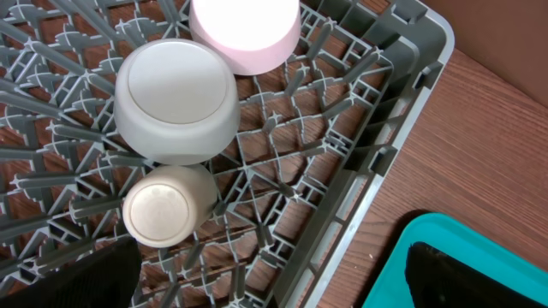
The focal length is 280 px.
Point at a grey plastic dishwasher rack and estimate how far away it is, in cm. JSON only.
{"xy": [398, 39], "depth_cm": 30.7}
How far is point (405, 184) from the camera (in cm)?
36.3
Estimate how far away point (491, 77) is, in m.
0.38
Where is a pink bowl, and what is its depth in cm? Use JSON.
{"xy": [248, 29], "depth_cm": 25.5}
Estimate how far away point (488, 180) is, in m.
0.38
